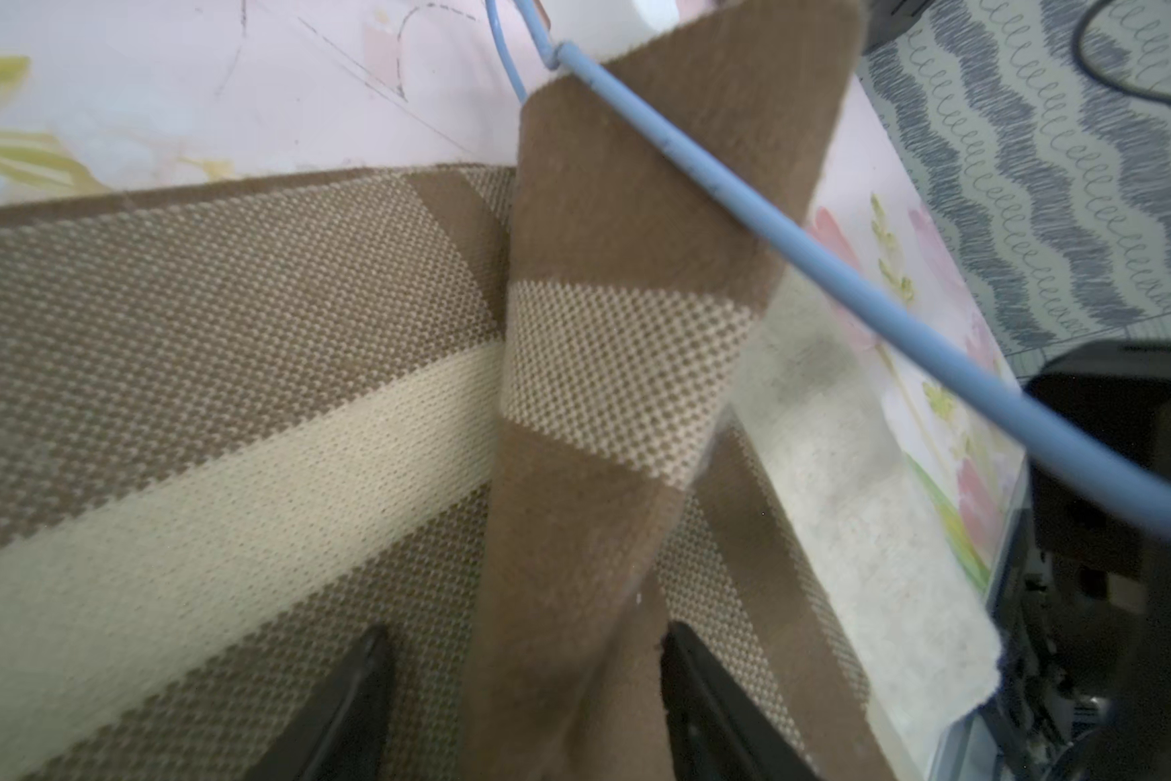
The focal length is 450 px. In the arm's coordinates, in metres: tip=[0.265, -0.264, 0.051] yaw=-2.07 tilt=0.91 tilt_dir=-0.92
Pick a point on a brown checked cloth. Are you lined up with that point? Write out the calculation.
Brown checked cloth: at (278, 413)
Spot straight below the gripper: (528, 648)
Error right in the picture ≈ -0.054 m
Error up in the picture ≈ 0.045 m
Picture right, in the arm's axes = (cos(yaw), sin(yaw)) = (cos(-2.07), sin(-2.07)) = (-0.479, -0.878)
Picture up, in the arm's axes = (-sin(yaw), cos(yaw)) = (0.878, -0.479)
Move = error right × picture right + error up × picture up = -0.054 × (-0.479, -0.878) + 0.045 × (0.878, -0.479) = (0.065, 0.026) m
Goal = tip + move = (0.265, -0.264) + (0.065, 0.026) = (0.330, -0.238) m
Distance to move = √(0.065² + 0.026²) = 0.070 m
Lined up (within 0.02 m)? 0.070 ≥ 0.02, so no
